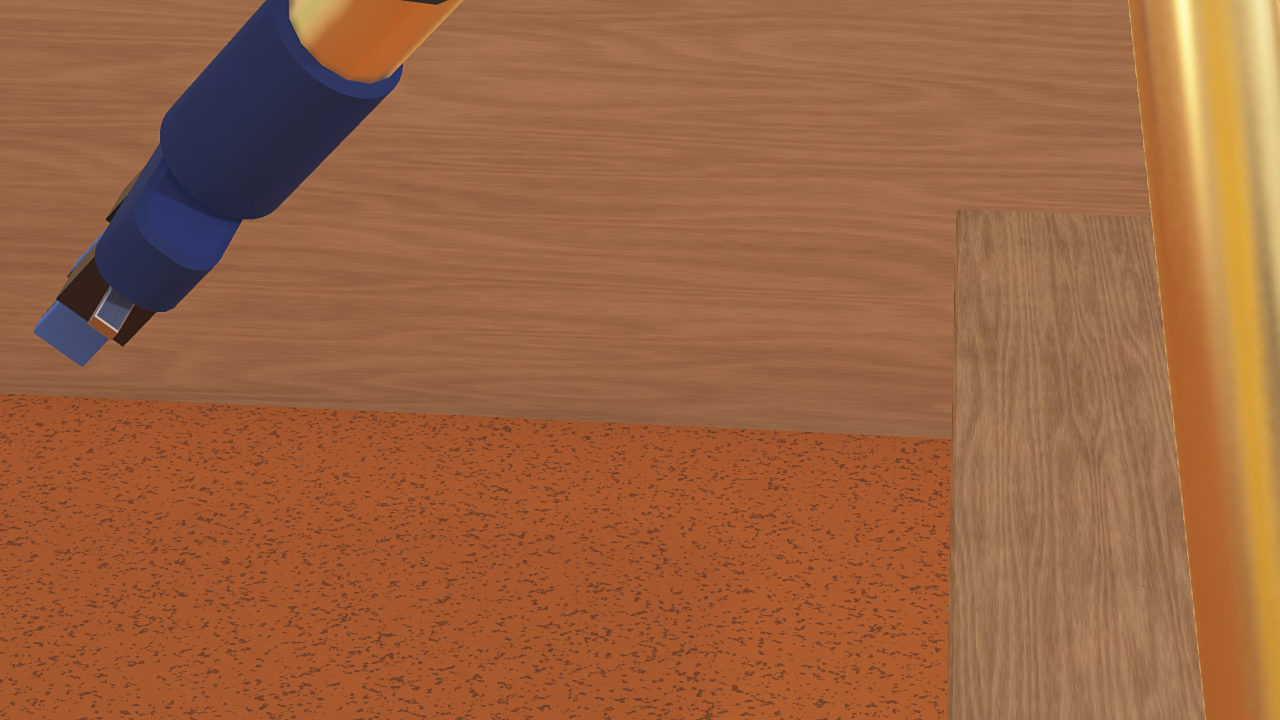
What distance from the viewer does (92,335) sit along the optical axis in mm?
926

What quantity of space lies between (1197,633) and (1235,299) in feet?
0.361

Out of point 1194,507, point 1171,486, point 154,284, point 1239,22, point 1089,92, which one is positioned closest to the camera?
point 1239,22

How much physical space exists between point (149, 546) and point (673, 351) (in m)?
0.831

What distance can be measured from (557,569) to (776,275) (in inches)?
24.40

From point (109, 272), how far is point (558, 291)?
294.1cm

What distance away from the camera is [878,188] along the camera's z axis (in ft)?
12.127

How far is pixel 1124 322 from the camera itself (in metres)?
1.758

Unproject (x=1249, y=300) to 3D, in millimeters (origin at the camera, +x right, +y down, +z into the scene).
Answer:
(172, -17, 735)

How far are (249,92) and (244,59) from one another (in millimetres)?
11

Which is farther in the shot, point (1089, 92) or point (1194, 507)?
point (1089, 92)

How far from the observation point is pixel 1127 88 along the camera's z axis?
3.605 meters

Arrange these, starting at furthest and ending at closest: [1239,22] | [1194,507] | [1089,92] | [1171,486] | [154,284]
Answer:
[1089,92] > [1171,486] > [154,284] > [1194,507] > [1239,22]

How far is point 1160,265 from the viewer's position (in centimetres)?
74.9

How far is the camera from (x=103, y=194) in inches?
150.98

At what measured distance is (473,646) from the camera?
125.32 inches

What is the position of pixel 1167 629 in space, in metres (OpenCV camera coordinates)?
(0.268, 0.137, 1.325)

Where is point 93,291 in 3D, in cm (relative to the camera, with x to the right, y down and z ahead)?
(-18.8, -2.4, 89.5)

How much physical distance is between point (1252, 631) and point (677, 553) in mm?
2683

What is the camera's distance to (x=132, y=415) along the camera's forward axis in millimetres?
3886

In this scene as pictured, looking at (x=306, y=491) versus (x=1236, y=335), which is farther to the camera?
(x=306, y=491)

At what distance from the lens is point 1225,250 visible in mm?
731
